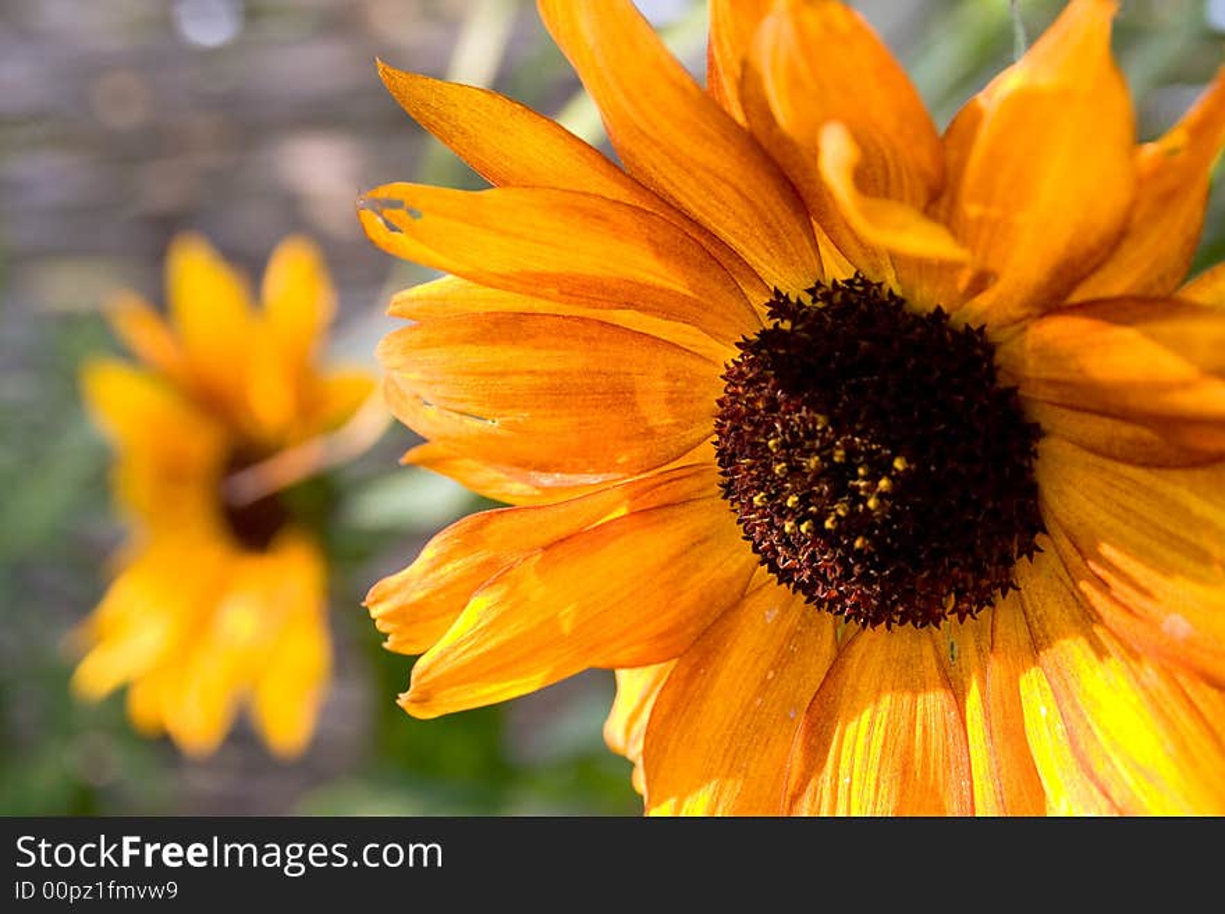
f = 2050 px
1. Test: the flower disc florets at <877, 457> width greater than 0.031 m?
yes
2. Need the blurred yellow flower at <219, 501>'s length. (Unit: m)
0.10 m
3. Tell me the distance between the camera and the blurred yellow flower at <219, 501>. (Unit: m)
0.45 m
